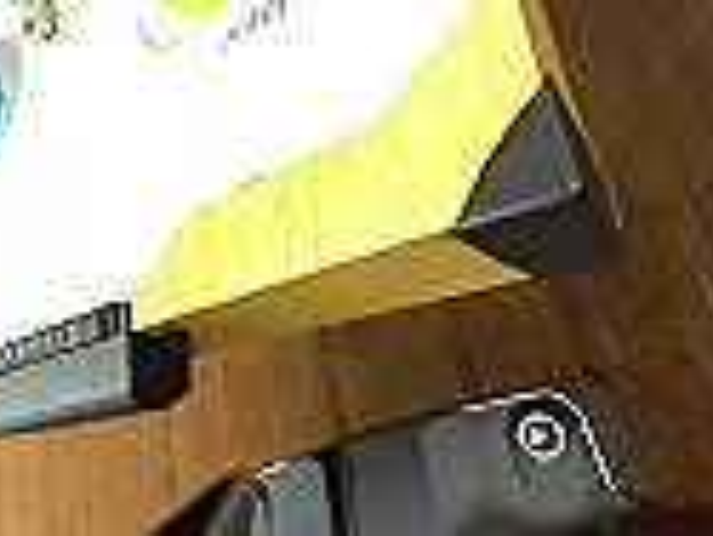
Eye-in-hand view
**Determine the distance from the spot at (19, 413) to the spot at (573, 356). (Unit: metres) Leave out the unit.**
0.807

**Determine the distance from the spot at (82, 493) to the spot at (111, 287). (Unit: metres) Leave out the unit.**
1.626

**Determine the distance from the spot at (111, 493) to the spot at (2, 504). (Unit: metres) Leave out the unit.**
0.722

